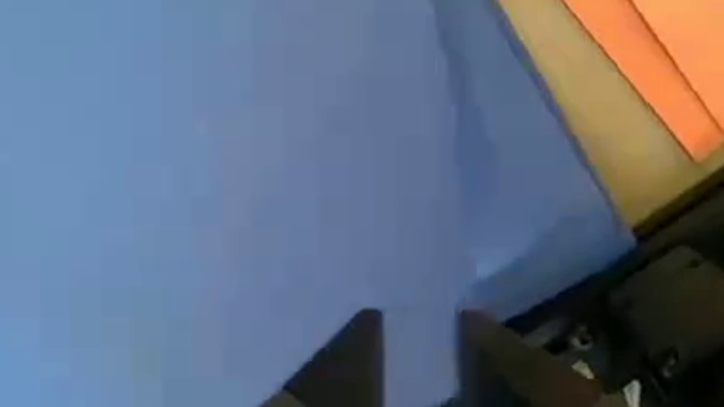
[INFO] depth separation point column 426, row 46 to point column 189, row 337: 3.3cm
[INFO] point column 569, row 168 depth (from camera): 19.2cm
[INFO] distance from point column 426, row 46 to point column 569, row 168: 5.8cm
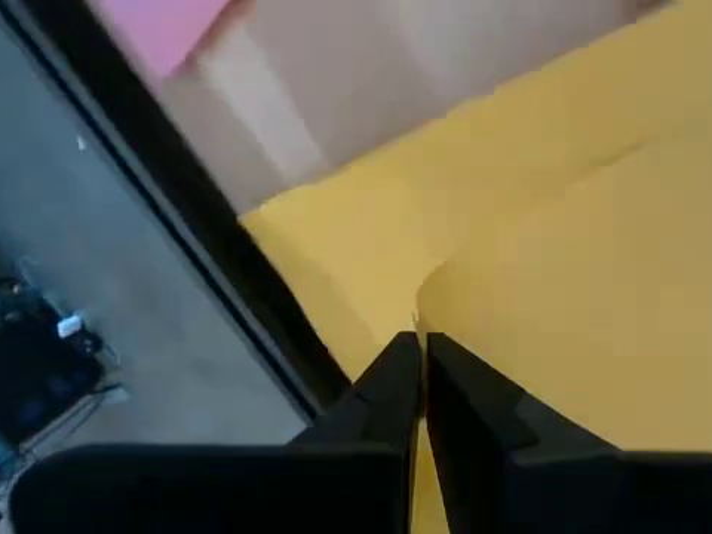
[INFO] depth separation point column 318, row 316 to point column 33, row 393: 244.2cm
[INFO] point column 11, row 411 depth (from camera): 257.3cm
[INFO] distance from point column 153, row 58 to point column 318, row 316: 10.7cm
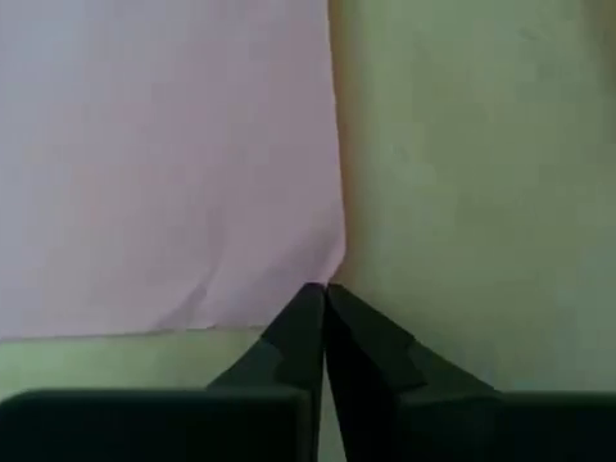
[INFO] point column 507, row 339 depth (from camera): 10.0cm
[INFO] distance from point column 354, row 22 to point column 163, row 279: 10.4cm
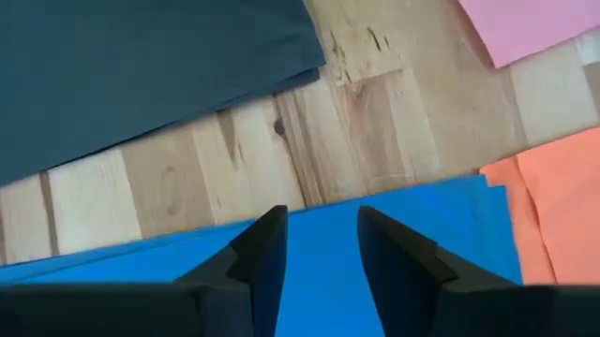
[INFO] point column 343, row 127 depth (from camera): 17.1cm
[INFO] distance from point column 418, row 105 to point column 331, row 297: 11.5cm
